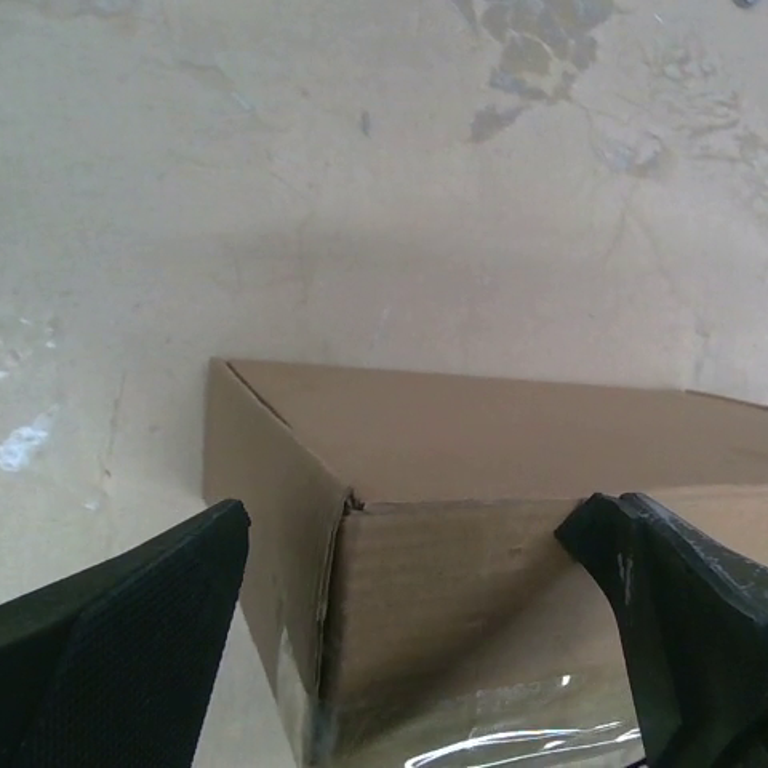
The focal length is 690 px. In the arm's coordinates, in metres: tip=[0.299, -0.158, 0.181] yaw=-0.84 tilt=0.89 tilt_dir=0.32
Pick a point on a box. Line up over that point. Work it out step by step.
Box: pixel (412, 476)
Going straight down, the gripper lands at: (434, 502)
Gap right in the picture ≈ -0.005 m
Gap up in the picture ≈ 0.006 m
Picture right, in the arm's axes = (cos(yaw), sin(yaw)) = (cos(-0.84), sin(-0.84)) = (0.667, -0.745)
Picture up, in the arm's axes = (-sin(yaw), cos(yaw)) = (0.745, 0.667)
Move = gap right * picture right + gap up * picture up = -0.005 * (0.667, -0.745) + 0.006 * (0.745, 0.667) = (0.001, 0.008) m
Target = tip + move = (0.299, -0.158) + (0.001, 0.008) = (0.300, -0.150) m
Distance to move = sqrt(0.001^2 + 0.008^2) = 0.008 m
Lined up before the move (within 0.02 m)? 0.008 < 0.02, so yes
